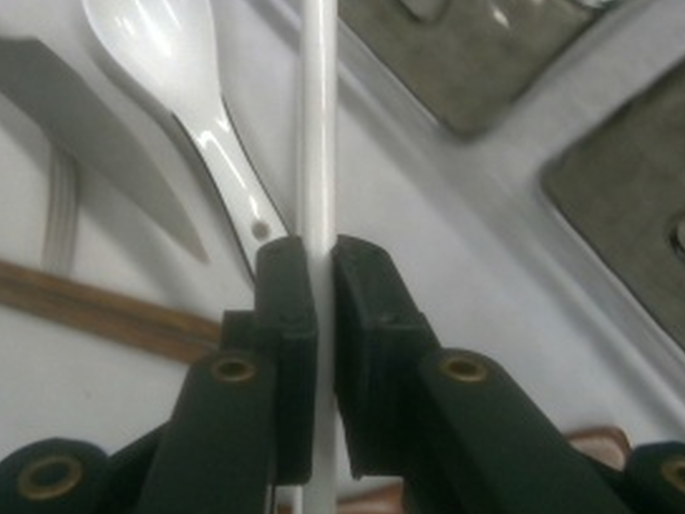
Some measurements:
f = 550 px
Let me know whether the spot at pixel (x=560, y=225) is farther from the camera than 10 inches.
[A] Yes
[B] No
[B] No
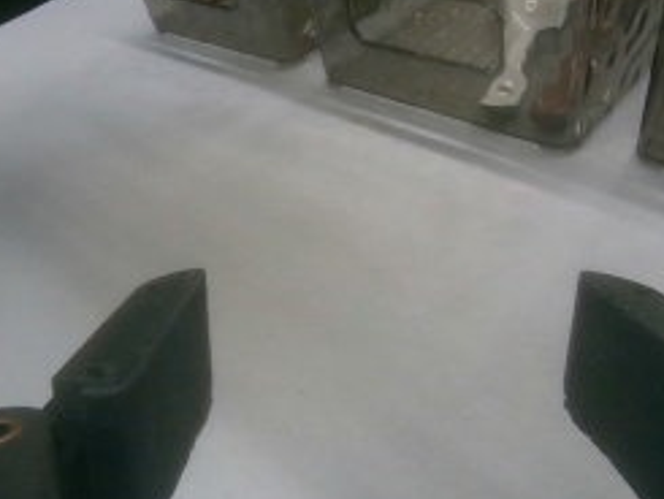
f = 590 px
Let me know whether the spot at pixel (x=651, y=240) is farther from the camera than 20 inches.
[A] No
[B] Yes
[A] No
